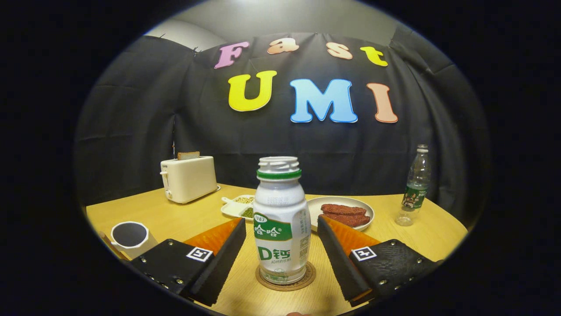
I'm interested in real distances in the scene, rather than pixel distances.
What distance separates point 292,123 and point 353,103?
1.194 ft

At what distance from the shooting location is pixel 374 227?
0.273 m

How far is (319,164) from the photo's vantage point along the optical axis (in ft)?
2.354

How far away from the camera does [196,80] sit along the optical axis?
0.831 metres

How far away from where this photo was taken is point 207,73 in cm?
81.2

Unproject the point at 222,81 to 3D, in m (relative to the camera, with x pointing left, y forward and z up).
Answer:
(0.434, 0.795, 0.667)

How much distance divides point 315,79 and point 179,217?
0.958 meters

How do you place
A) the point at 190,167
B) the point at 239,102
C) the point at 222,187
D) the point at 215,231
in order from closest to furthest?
the point at 215,231 → the point at 190,167 → the point at 222,187 → the point at 239,102

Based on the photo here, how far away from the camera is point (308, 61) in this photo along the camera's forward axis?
0.667 meters

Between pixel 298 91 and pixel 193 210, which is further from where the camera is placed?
pixel 298 91

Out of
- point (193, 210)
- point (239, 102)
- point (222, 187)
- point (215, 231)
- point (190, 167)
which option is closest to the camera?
point (215, 231)

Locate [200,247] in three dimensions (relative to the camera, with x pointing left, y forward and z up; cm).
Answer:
(6.0, 7.3, -6.9)

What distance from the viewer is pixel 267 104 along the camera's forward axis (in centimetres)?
74.9

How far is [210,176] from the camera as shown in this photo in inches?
22.37

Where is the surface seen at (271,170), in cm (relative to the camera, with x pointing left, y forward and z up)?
(0.9, 11.0, -0.6)

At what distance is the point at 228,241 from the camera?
89 mm

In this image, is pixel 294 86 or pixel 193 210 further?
pixel 294 86

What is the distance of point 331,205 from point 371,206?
0.183 meters

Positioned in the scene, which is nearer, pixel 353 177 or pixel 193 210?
pixel 193 210

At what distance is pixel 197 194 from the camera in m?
0.485

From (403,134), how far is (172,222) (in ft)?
3.649

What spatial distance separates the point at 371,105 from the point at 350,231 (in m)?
0.801

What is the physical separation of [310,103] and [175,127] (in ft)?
3.410
